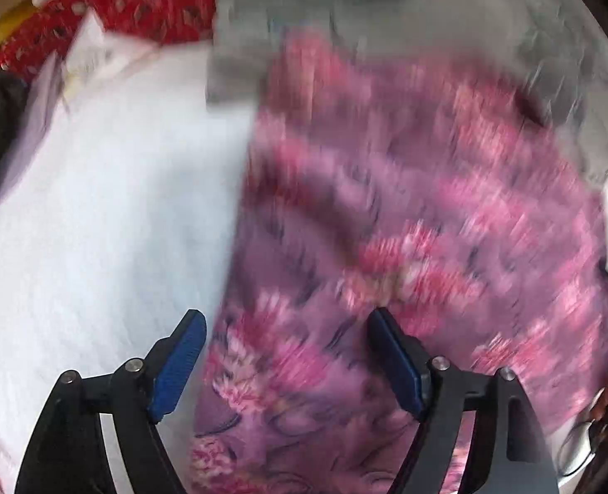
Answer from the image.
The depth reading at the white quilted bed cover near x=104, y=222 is 5.2 inches.
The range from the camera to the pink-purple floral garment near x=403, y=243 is 4.4 inches.
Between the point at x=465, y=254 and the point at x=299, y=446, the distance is 4.7 inches.
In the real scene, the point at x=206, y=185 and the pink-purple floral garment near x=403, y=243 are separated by 4.6 inches, point to point.
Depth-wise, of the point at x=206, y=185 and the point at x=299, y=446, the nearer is the point at x=299, y=446.
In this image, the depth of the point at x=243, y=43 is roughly 5.5 inches.
